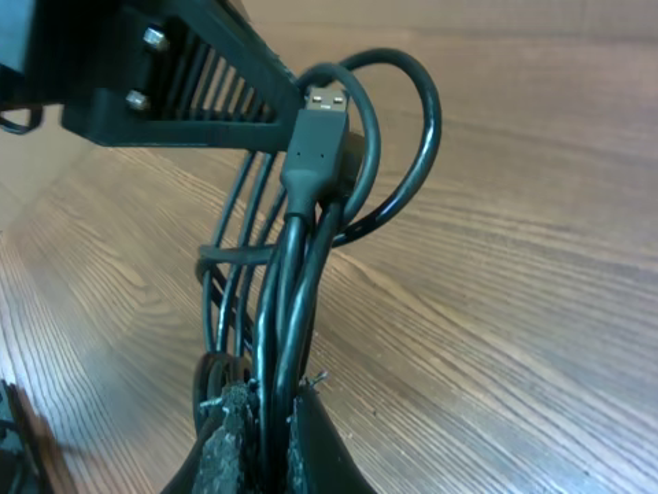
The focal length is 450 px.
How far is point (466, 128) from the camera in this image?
1.696 feet

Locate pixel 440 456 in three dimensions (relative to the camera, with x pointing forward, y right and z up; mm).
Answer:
(327, 79, -149)

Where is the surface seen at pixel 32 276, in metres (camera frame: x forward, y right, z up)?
(0.662, -0.472, -0.047)

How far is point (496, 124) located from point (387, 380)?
30.9cm

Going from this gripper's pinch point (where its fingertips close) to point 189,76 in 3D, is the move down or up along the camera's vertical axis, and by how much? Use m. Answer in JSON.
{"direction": "up", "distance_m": 0.094}

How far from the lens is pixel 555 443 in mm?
309

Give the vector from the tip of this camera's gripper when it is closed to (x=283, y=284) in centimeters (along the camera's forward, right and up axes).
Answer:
(0.9, -0.1, 2.6)

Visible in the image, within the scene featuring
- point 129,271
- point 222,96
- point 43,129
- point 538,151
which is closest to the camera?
point 222,96

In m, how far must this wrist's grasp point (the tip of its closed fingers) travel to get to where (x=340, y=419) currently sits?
0.292

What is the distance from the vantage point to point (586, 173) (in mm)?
428

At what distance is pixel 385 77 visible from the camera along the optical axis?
63.6 cm

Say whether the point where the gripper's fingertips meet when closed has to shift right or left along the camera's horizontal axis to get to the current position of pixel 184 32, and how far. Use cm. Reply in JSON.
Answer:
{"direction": "left", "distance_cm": 3.8}

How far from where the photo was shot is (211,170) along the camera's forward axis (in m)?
0.652

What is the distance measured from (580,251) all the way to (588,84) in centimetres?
21.6

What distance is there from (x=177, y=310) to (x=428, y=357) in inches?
11.31

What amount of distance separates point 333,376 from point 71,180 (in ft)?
2.276

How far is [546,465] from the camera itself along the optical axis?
0.304 meters

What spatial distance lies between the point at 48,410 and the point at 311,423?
0.542 meters

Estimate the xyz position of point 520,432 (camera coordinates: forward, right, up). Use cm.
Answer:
(32.0, 13.1, -12.8)

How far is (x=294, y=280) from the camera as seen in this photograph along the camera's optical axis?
4.10 inches

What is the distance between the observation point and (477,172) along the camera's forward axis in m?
0.473

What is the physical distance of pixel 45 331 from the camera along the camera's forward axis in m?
0.567

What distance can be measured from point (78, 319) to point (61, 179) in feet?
1.345

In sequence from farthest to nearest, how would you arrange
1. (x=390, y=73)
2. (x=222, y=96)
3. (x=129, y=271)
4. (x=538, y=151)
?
(x=390, y=73) → (x=129, y=271) → (x=538, y=151) → (x=222, y=96)

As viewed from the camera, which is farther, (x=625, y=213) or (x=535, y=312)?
(x=625, y=213)

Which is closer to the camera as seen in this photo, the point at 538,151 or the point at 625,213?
the point at 625,213

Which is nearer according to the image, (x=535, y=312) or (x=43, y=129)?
(x=535, y=312)
